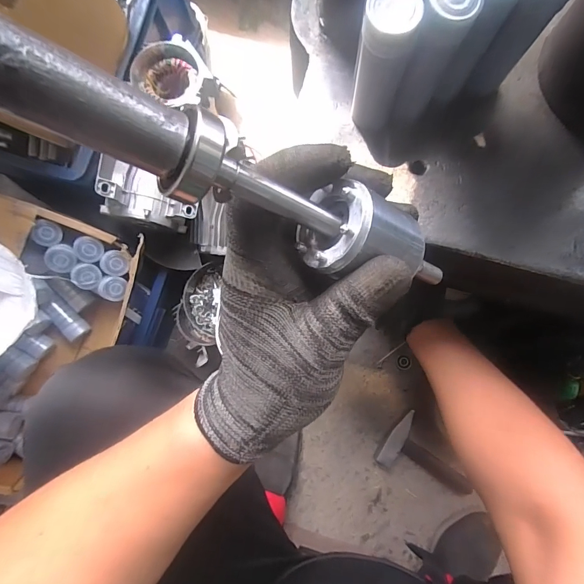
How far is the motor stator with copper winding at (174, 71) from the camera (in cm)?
51.9
